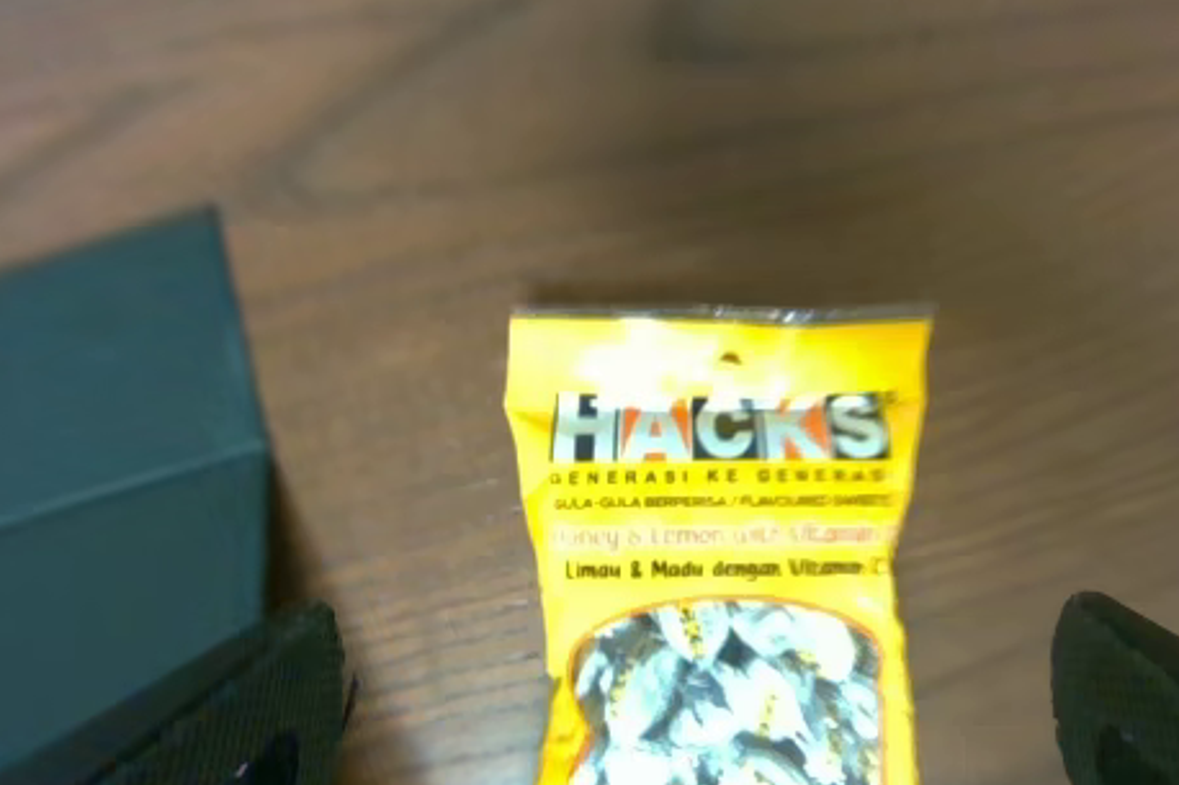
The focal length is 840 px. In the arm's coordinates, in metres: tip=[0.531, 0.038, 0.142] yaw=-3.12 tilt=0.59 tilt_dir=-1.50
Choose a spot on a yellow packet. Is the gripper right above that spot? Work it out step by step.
Yellow packet: pixel (719, 423)
Spot straight below the gripper: (700, 567)
Error right in the image ≈ 0.005 m
Error up in the image ≈ 0.037 m
Image right, in the arm's axes = (cos(yaw), sin(yaw)) = (cos(-3.12), sin(-3.12)) = (-1.000, -0.022)
Image up, in the arm's axes = (-sin(yaw), cos(yaw)) = (0.022, -1.000)
Move = error right × image right + error up × image up = 0.005 × (-1.000, -0.022) + 0.037 × (0.022, -1.000) = (-0.004, -0.037) m
Goal = tip + move = (0.531, 0.038) + (-0.004, -0.037) = (0.527, 0.001) m
Distance to move = √((-0.004)² + (-0.037)²) = 0.037 m
Lined up (within 0.02 m)? 0.037 ≥ 0.02, so no
